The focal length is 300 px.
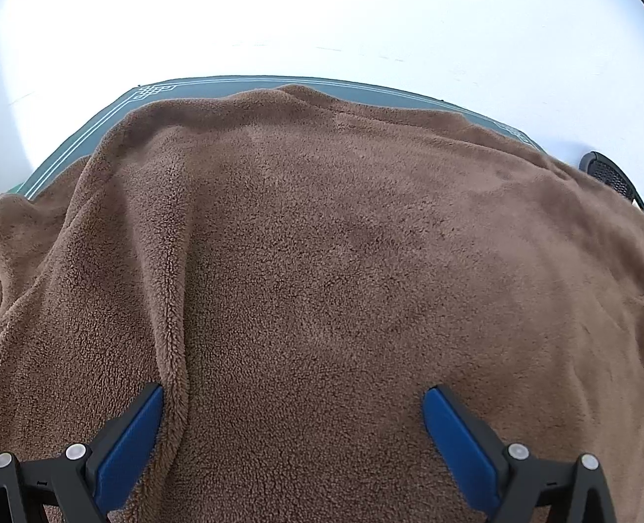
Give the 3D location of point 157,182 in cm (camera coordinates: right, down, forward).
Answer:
(-9.4, -4.9, 15.5)

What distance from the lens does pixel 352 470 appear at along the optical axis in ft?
0.274

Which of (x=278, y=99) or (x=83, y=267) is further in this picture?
(x=278, y=99)

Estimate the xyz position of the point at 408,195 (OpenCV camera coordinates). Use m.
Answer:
(0.058, -0.045, 0.196)

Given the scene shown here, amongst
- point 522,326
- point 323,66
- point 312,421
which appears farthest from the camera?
point 323,66

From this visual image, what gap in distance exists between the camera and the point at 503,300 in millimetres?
144

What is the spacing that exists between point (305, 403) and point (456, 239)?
0.132m

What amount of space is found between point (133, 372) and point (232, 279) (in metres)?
0.059

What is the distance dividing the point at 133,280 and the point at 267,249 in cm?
6.6

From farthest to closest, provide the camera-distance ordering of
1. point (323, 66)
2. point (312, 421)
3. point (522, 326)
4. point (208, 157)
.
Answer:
point (323, 66), point (208, 157), point (522, 326), point (312, 421)

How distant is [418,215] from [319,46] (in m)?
0.384

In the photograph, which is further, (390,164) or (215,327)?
(390,164)

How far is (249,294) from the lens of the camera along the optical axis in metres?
0.126

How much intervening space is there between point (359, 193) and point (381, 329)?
9.6 cm

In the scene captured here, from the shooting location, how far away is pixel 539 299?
0.494ft

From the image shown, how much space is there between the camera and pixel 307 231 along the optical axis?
15.6cm

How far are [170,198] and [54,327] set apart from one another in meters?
0.090

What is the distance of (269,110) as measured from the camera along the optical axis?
0.243 m

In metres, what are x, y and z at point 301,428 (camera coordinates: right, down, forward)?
(-0.007, 0.056, 0.092)

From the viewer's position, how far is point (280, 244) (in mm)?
147

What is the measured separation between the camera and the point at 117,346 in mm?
99

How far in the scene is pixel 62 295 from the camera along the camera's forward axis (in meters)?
0.104

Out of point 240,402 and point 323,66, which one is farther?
point 323,66
